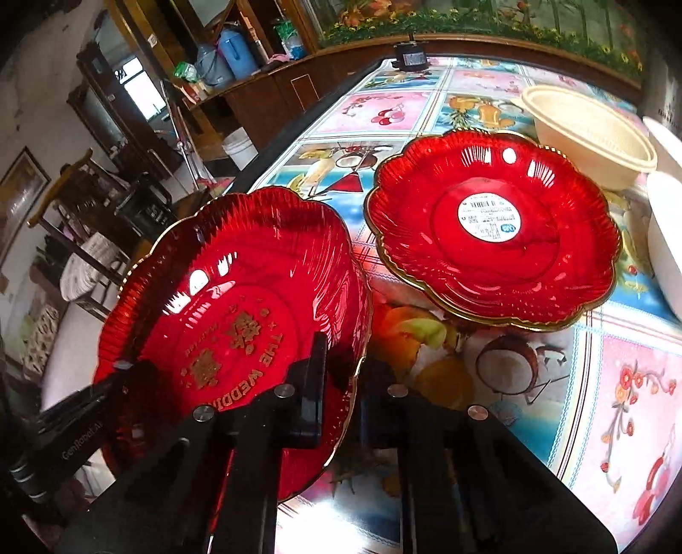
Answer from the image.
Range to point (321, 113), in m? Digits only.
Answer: 0.31
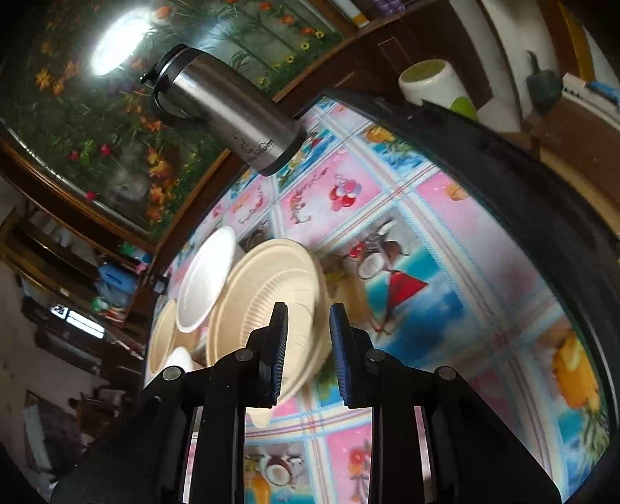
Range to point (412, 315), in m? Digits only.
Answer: 0.14
